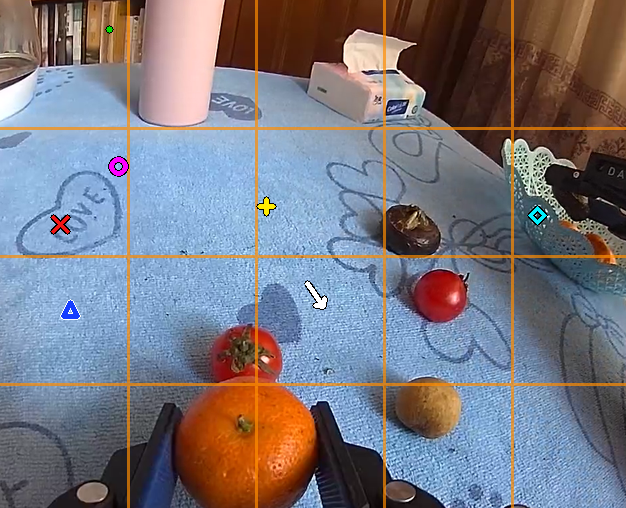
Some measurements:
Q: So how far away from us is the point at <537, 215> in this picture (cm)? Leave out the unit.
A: 30.4
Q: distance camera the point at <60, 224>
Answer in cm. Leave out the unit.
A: 19.6
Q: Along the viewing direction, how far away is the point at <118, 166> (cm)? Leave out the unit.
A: 25.4
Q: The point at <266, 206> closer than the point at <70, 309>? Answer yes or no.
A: No.
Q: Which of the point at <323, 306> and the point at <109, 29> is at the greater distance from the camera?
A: point at <109, 29>
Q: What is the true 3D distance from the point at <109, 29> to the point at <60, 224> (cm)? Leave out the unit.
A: 97.6
